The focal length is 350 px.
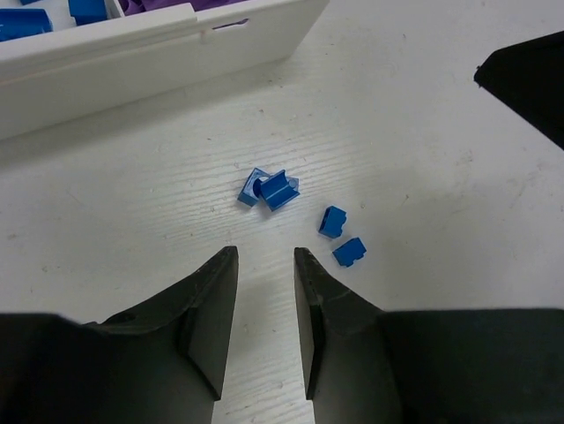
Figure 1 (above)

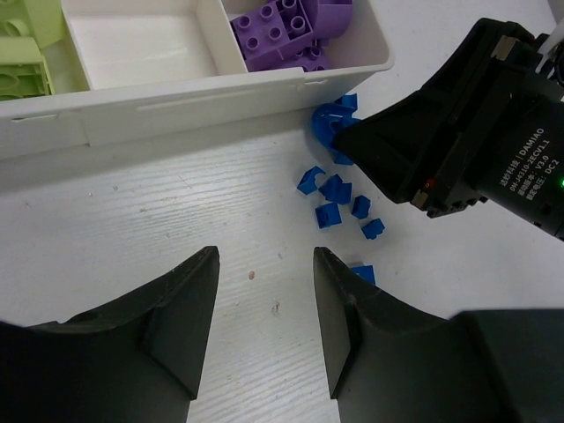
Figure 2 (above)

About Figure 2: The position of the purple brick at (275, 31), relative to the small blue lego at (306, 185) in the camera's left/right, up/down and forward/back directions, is 2.2 centimeters left, 10.0 centimeters up and 2.0 centimeters back.
